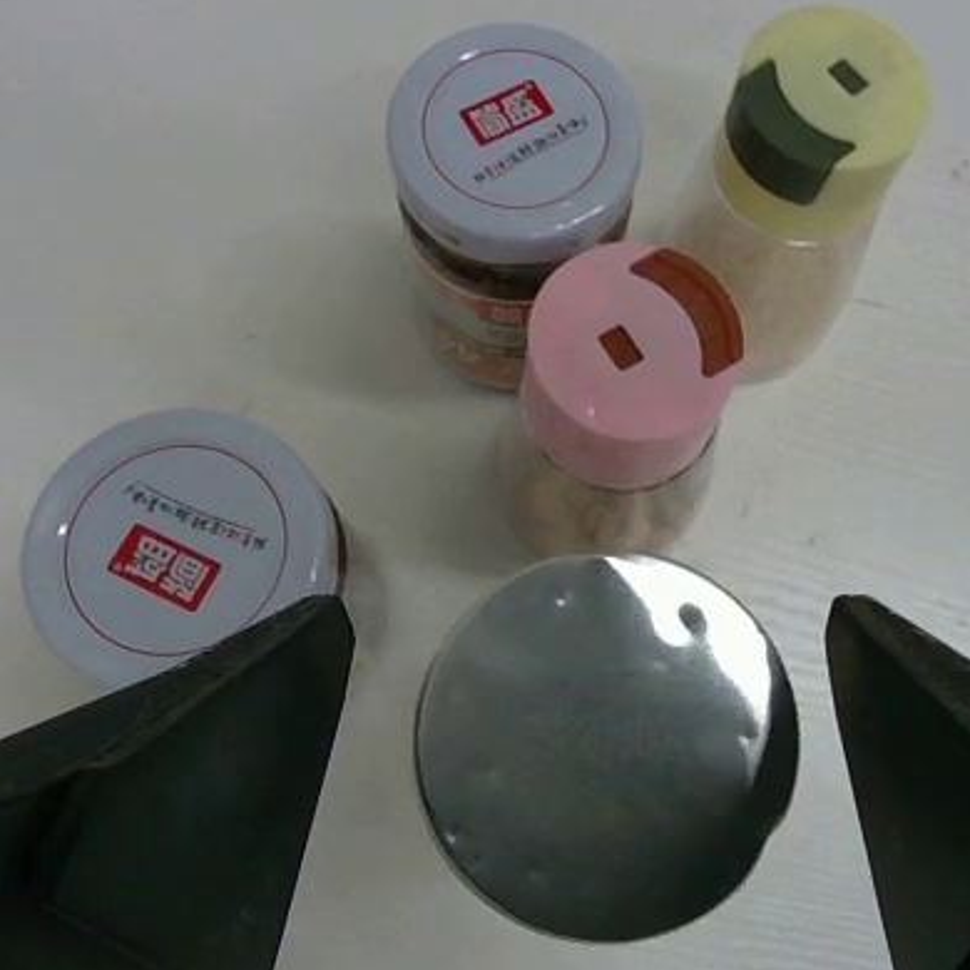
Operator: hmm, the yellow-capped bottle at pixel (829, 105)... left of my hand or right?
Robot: Right
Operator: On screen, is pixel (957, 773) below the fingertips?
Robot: Yes
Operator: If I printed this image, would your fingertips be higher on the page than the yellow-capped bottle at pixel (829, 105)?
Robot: No
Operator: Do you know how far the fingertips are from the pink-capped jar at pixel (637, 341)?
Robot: 7.7cm
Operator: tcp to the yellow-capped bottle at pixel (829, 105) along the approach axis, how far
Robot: 13.5cm
